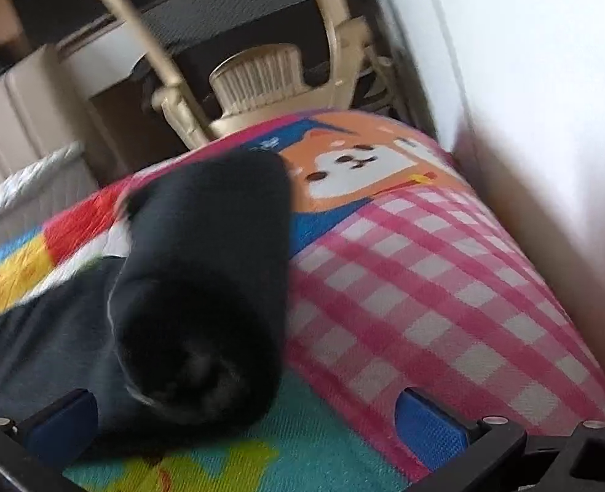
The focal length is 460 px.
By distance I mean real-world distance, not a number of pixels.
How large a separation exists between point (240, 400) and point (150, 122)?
1518mm

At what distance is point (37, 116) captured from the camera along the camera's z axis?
1.18 metres

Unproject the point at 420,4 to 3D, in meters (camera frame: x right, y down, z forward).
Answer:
(0.159, -0.313, 0.527)

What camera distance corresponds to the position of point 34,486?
56 mm

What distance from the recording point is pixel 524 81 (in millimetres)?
257

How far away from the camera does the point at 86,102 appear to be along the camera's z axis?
4.079ft

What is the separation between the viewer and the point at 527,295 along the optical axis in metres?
0.19

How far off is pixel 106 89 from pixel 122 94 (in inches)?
2.66

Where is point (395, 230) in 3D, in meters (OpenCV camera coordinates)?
(0.047, -0.008, 0.232)

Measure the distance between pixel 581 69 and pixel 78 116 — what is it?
1.34 metres

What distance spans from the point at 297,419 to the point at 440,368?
0.05 m

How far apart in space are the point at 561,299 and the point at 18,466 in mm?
320

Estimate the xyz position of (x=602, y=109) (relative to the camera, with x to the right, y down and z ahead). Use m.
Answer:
(0.130, -0.061, 0.161)

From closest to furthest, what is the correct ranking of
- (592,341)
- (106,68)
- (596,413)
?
(596,413), (592,341), (106,68)

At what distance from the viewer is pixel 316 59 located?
2.920ft

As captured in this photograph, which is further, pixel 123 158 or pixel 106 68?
pixel 123 158

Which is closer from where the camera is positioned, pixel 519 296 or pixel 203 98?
pixel 519 296

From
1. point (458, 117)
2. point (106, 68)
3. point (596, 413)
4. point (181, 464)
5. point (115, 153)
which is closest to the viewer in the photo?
point (596, 413)

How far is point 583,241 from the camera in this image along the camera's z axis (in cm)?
22.8

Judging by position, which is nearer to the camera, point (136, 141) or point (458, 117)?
point (458, 117)

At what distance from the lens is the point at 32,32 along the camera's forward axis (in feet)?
4.61

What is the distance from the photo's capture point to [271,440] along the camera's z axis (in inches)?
5.79

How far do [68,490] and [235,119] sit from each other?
912 mm
